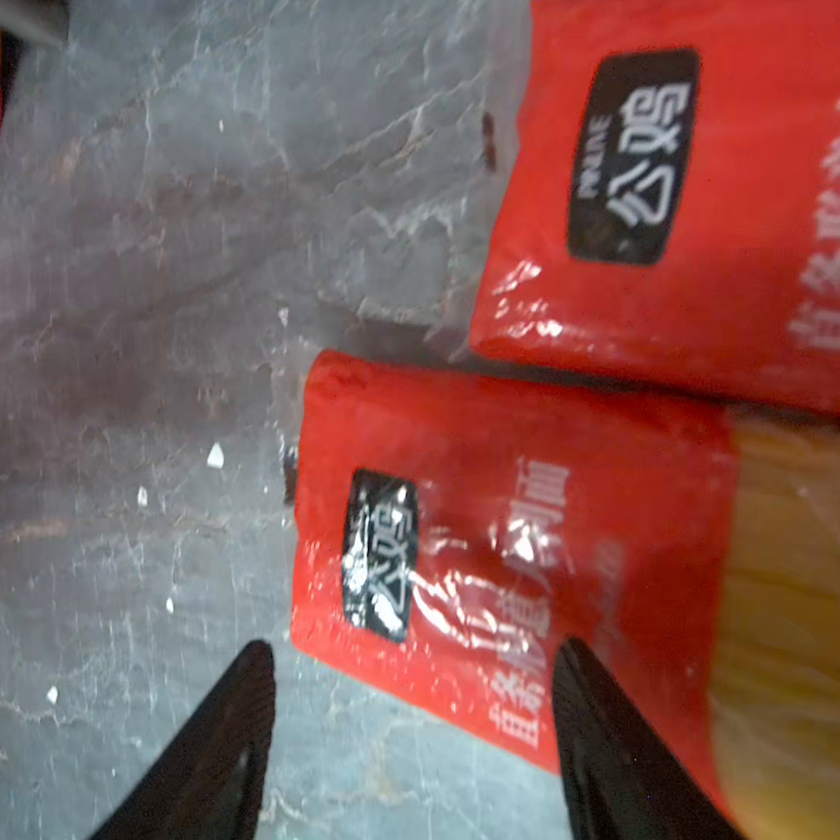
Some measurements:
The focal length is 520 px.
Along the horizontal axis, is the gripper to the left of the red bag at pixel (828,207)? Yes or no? yes
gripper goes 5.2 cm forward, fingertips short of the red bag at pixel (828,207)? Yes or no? no
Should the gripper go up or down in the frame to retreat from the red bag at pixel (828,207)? down
